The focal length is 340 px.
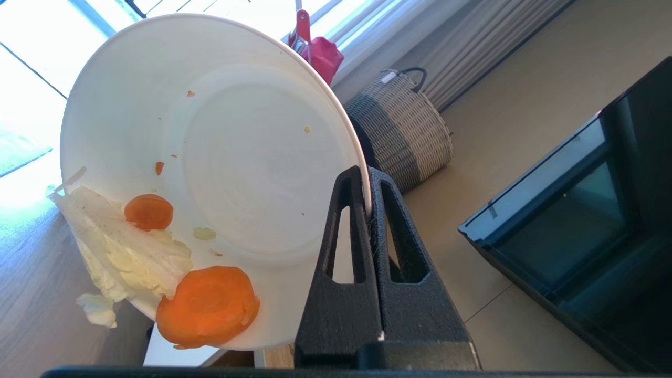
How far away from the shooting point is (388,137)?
1.064m

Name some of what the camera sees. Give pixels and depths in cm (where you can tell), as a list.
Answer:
- woven basket [402, 128]: 106.3 cm
- dish [252, 157]
- pale cabbage leaf [132, 258]
- dark glass-fronted cabinet [577, 226]
- large carrot slice [207, 306]: 14.4 cm

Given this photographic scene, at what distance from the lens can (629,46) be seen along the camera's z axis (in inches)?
40.07

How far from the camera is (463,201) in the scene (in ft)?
3.488

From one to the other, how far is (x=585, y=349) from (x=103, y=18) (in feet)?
7.788

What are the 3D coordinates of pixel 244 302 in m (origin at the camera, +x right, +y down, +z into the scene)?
(-0.040, 0.048, 0.145)

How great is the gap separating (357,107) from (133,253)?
1.035 m

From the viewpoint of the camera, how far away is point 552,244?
2.319ft

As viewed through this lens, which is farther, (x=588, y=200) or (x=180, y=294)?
(x=588, y=200)

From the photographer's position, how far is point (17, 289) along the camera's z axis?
0.597m

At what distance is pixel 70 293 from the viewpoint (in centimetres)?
67.9

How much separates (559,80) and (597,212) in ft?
2.085

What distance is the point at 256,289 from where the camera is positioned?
0.156 m

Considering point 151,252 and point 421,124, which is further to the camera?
point 421,124

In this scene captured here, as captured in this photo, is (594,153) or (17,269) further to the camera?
(594,153)

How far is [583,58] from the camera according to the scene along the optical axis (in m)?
1.114

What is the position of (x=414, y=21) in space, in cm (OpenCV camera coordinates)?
(28.0, -62.2, 122.6)

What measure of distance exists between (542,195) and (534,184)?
0.037 m
